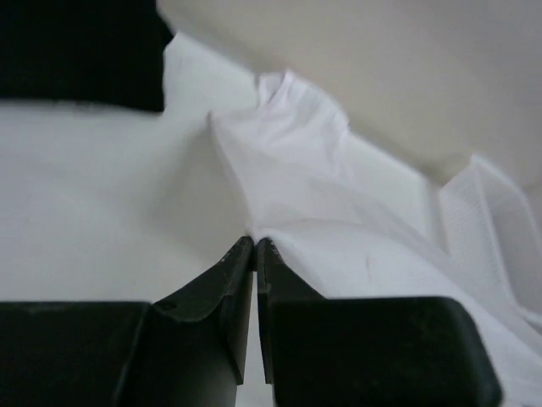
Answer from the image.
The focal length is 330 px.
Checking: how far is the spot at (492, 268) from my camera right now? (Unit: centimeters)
Its depth is about 60.5 cm.

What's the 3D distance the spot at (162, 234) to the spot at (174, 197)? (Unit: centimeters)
5.3 cm or so.

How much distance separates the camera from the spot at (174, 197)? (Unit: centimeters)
42.3 cm, roughly.

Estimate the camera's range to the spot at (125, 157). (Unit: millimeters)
Roughly 408 mm.

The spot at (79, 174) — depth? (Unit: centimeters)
The camera is 36.9 cm from the spot at (79, 174).

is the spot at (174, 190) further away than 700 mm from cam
no

